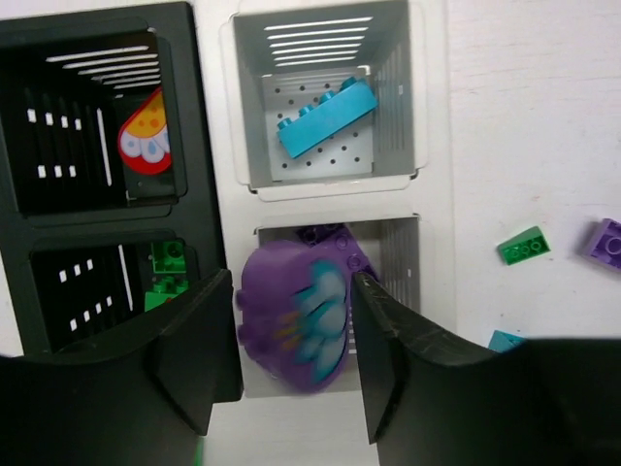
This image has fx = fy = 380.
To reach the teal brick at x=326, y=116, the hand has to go right.
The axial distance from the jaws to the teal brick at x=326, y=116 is 127 mm.
